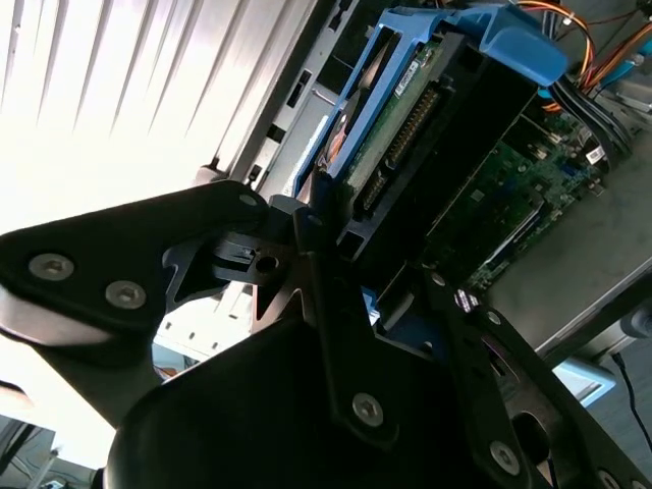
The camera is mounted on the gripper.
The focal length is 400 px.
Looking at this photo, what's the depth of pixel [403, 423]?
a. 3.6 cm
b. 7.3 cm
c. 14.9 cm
b. 7.3 cm
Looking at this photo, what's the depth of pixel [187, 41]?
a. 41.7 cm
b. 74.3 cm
a. 41.7 cm
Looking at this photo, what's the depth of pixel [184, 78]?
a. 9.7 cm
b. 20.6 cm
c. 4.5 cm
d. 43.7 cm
d. 43.7 cm
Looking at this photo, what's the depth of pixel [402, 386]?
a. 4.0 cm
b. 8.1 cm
b. 8.1 cm
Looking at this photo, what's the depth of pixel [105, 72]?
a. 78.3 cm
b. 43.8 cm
b. 43.8 cm
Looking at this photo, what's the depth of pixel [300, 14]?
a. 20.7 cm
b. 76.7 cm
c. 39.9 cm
c. 39.9 cm
